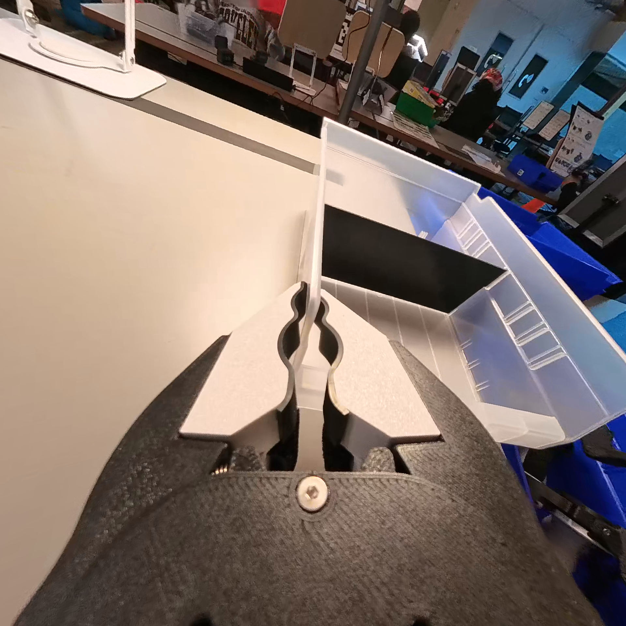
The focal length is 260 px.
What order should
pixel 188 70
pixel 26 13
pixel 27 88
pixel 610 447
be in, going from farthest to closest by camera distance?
pixel 188 70 → pixel 26 13 → pixel 27 88 → pixel 610 447

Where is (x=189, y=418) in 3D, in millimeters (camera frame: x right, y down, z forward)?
(-32, 27, 68)

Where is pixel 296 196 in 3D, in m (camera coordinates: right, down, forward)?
(-0.023, -0.166, 0.374)

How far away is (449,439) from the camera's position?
6.5cm

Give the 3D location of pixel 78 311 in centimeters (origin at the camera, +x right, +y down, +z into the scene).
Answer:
(-15.7, -0.1, 17.6)

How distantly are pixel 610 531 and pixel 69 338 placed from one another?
42.1cm

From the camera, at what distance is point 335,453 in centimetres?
17.2

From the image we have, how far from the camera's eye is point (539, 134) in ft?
12.699

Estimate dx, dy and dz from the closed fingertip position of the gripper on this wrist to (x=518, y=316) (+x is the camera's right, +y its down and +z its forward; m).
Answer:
(0.184, 0.016, 0.079)

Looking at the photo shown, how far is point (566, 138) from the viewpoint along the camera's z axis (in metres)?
1.919

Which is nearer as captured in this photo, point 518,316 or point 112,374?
point 112,374

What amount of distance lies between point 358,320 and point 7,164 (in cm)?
34.4

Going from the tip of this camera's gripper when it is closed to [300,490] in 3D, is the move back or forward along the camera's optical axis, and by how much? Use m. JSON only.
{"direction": "back", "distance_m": 0.102}

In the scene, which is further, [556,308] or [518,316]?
[518,316]

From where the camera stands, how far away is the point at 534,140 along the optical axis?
13.063 ft

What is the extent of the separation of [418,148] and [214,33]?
1.342 metres

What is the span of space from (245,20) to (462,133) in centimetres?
270.1

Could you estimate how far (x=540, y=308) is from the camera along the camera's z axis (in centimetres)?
21.9

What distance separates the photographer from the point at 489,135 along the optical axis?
357.1 cm

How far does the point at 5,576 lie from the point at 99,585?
0.127 m

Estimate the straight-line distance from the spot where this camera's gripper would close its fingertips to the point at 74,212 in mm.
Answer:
228

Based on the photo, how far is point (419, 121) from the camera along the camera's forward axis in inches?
71.41

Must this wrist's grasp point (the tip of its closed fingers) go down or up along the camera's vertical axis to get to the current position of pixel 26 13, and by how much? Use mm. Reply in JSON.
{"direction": "up", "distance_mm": 424}

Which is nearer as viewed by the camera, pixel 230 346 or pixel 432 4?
pixel 230 346

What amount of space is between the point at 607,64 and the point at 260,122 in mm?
7739

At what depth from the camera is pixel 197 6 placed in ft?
4.924

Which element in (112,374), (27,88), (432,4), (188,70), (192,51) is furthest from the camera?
(432,4)
